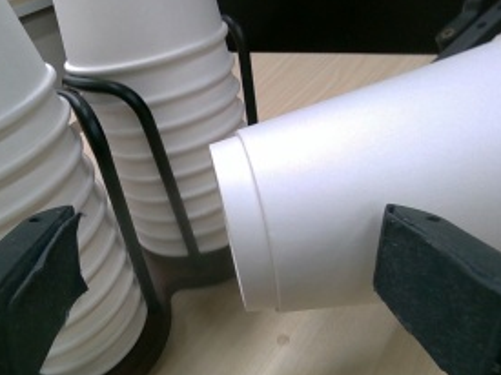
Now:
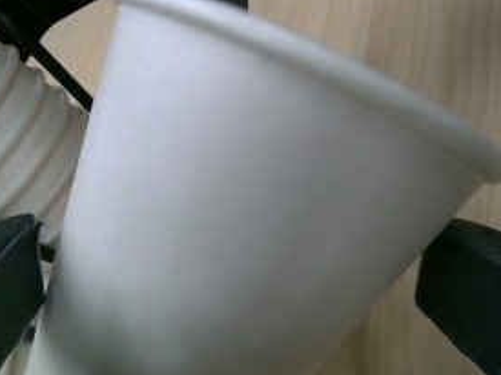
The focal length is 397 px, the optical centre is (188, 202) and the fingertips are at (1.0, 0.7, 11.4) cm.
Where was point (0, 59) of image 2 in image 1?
[224, 60]
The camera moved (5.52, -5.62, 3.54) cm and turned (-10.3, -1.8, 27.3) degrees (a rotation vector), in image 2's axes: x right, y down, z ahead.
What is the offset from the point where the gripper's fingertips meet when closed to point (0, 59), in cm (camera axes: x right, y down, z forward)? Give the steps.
Match in image 1: (224, 60)
Lens distortion: small
With the camera's turn undone = (224, 60) rotated by (10.3, 1.8, -27.3) degrees = (147, -28)
Disparity in x = 147 - 0 = 147 px
Pixels from centre = 147 - 188 = -41 px
Depth = (focal length * move right - pixels from centre * move ahead) / disparity = (397 * 5.52 - (-41) * 3.54) / 147 = (2191.44 - (-145.14)) / 147 = 2336.58 / 147 = 15.9 cm
Right of the camera = (x - centre x) * depth / focal length = (0 - 188) * 15.9 / 397 = -7.5 cm
Down from the camera = (y - centre y) * depth / focal length = (59 - 202) * 15.9 / 397 = -5.7 cm
From the fingertips = (right, down, depth) - fingertips = (-7.5, -5.7, 15.9) - (1.0, 0.7, 11.4) = (-8.5, -6.4, 4.5) cm
If I closed now, would that point be between the fingertips? no
